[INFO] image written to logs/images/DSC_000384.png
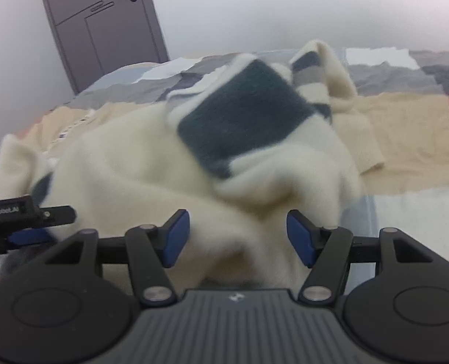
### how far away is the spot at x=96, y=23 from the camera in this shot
1.55 metres.

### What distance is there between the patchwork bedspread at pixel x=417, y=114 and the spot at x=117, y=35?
1.78 metres.

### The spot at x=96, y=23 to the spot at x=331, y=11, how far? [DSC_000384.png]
1.52 metres.

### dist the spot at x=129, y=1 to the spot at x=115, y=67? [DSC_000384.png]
0.50 metres.

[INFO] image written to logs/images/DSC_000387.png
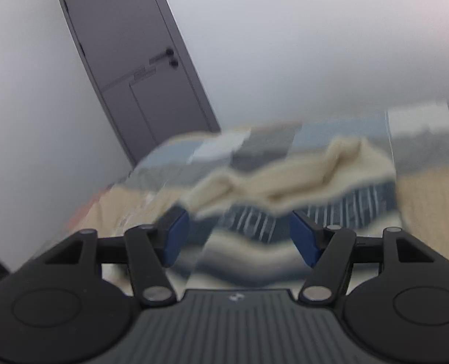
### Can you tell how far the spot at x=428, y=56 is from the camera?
0.89 metres.

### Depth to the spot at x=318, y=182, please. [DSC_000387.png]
0.52 metres.

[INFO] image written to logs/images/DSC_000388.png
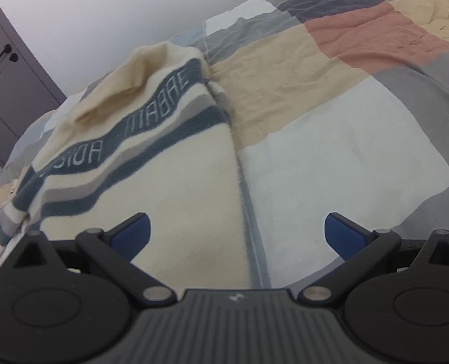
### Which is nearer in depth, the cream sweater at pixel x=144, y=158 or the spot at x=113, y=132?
The cream sweater at pixel x=144, y=158.

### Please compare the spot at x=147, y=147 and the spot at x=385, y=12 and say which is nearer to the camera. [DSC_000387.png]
The spot at x=385, y=12.

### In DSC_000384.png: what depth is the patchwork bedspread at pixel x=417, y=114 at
0.42 metres.

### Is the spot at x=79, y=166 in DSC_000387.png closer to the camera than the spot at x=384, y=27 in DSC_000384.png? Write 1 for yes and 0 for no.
0

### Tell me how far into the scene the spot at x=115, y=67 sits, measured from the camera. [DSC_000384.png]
1.74 metres.

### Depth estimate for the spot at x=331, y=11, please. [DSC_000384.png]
1.07 metres.

